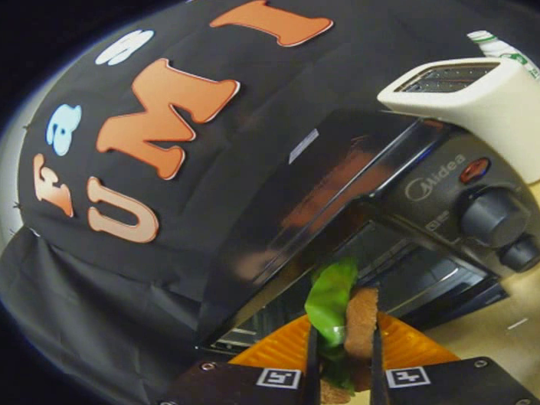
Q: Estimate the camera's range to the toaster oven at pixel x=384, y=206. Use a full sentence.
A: The scene depth at the toaster oven at pixel x=384, y=206 is 98 millimetres.
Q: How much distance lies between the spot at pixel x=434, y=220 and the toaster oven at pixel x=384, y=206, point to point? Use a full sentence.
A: The straight-line distance between the spot at pixel x=434, y=220 and the toaster oven at pixel x=384, y=206 is 30 millimetres.
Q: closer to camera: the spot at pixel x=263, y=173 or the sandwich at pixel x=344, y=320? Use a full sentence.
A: Of the spot at pixel x=263, y=173 and the sandwich at pixel x=344, y=320, the shallower in depth is the sandwich at pixel x=344, y=320.
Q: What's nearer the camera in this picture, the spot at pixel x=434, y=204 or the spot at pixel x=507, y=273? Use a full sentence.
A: Of the two, the spot at pixel x=434, y=204 and the spot at pixel x=507, y=273, the one nearest the camera is the spot at pixel x=434, y=204.
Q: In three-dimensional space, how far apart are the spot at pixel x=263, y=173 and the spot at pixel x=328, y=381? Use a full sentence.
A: The estimated distance from the spot at pixel x=328, y=381 to the spot at pixel x=263, y=173 is 583 millimetres.
